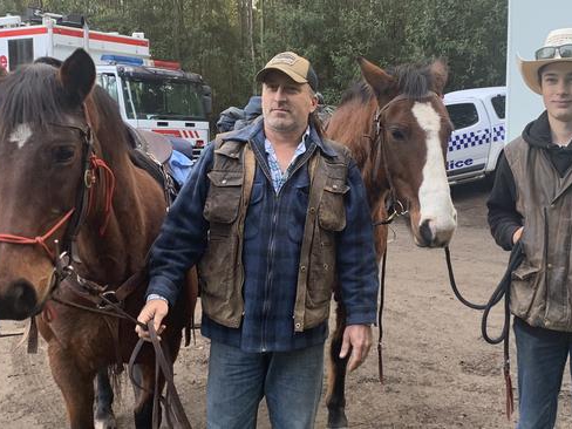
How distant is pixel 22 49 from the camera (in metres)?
12.5

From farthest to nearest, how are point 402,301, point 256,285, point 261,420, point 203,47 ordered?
point 203,47
point 402,301
point 261,420
point 256,285

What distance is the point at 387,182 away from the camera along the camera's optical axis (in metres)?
3.37

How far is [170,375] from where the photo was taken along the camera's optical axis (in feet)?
7.21

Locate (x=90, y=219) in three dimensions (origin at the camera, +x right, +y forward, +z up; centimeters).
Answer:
(-76, 240, -2)

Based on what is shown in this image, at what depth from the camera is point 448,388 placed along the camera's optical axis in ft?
13.8

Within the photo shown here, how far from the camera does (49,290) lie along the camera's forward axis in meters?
1.97

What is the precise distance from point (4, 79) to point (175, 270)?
35.1 inches

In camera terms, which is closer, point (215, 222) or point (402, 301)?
point (215, 222)

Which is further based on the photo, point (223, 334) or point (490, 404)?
point (490, 404)

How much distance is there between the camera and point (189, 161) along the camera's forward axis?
4.32 metres

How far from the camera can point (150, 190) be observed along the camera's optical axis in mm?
2957

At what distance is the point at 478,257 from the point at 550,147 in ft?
20.0

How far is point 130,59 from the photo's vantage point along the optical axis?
44.3 feet

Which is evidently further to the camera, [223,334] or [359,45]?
[359,45]

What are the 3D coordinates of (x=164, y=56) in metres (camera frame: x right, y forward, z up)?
(-4.05, 20.49, 5.27)

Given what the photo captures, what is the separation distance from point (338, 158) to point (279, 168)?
0.74 ft

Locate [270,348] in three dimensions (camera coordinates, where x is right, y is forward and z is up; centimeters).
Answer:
(-6, 221, -49)

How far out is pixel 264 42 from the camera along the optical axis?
17.7 meters

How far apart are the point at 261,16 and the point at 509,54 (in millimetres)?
11274

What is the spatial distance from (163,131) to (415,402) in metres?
9.70

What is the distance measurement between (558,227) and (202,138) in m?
11.4

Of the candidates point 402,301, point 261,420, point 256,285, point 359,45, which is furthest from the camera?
point 359,45
